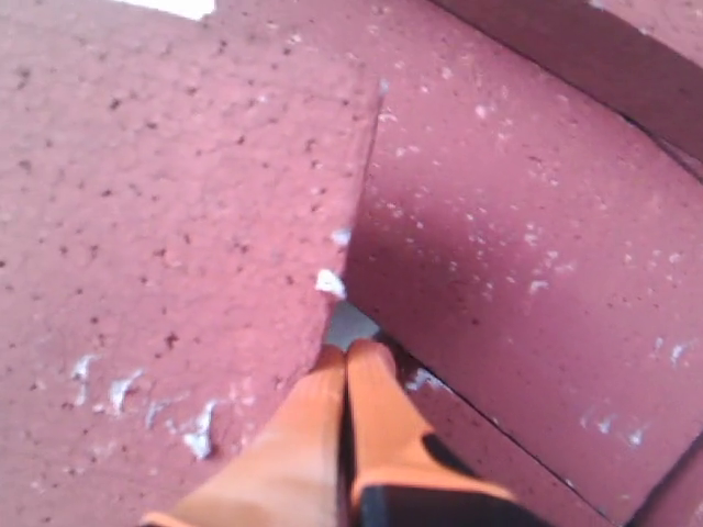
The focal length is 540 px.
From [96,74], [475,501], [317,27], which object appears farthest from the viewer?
[317,27]

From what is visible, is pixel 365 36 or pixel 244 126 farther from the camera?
pixel 365 36

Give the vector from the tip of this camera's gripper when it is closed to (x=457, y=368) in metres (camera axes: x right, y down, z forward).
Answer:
(0.040, 0.015, 0.078)

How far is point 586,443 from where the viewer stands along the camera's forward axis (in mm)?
199

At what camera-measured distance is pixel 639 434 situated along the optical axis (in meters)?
0.198

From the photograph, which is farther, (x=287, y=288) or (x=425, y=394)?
(x=425, y=394)

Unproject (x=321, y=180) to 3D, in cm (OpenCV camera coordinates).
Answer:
(-0.5, -1.1, 9.8)

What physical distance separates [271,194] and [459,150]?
4.41 inches

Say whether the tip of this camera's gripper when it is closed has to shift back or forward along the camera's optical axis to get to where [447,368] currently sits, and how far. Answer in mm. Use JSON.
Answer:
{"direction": "forward", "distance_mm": 78}

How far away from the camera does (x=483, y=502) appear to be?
0.211 feet

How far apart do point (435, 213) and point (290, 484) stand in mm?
139

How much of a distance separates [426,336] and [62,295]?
0.424 ft

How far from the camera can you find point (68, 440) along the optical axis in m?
0.104

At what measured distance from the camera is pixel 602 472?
0.654 feet

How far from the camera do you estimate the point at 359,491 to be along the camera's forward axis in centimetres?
6.7

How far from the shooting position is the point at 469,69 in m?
0.192

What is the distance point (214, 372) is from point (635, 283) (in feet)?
0.519

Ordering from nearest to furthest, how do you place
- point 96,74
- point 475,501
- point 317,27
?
1. point 475,501
2. point 96,74
3. point 317,27

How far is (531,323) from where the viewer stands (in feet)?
0.645

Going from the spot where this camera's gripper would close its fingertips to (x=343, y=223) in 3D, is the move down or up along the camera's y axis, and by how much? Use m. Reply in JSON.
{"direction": "up", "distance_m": 0.035}

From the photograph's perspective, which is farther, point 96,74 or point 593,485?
point 593,485

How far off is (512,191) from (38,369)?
6.06 inches

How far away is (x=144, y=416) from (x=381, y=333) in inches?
4.22

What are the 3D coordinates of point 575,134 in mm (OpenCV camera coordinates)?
(79, -38, 193)

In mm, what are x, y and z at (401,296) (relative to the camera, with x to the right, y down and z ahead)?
(19, 21, 197)

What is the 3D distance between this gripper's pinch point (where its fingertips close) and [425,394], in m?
0.087

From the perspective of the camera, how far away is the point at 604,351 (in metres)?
0.197
